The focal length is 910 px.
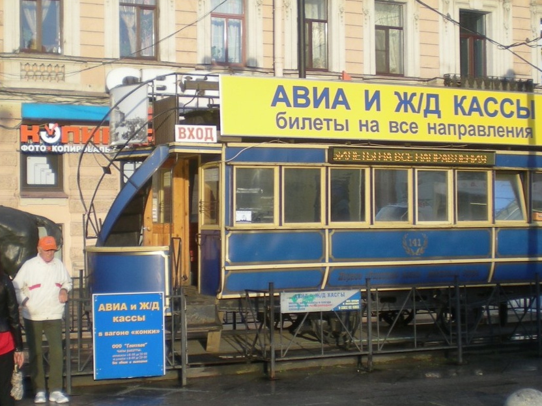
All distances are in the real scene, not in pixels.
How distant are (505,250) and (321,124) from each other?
151 inches

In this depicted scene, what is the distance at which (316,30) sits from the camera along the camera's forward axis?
27.4 metres

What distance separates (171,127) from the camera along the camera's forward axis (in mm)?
13142

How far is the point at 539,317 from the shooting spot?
545 inches

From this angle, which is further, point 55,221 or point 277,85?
point 55,221

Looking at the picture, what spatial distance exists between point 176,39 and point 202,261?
1344 centimetres

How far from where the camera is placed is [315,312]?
12788 mm

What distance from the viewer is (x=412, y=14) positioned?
28623 millimetres

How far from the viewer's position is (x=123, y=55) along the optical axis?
25.0 metres

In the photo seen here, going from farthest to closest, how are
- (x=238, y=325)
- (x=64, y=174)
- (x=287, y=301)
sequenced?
(x=64, y=174) → (x=238, y=325) → (x=287, y=301)

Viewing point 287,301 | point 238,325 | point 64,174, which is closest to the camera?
point 287,301

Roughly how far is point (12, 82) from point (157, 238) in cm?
1102

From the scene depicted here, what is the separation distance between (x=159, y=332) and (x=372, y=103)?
4.89m

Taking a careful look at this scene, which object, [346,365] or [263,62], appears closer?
[346,365]

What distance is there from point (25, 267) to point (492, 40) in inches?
899

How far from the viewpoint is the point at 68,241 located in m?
24.4

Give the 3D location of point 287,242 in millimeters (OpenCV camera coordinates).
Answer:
(234, 559, 12879)

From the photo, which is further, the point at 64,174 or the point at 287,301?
the point at 64,174

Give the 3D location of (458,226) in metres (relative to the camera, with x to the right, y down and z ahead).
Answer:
(2.90, 0.37, 14.16)

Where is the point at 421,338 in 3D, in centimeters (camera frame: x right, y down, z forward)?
(229, 207, 1388)

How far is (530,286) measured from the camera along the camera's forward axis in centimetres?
1471

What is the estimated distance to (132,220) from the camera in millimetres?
14612

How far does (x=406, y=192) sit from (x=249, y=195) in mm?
2620
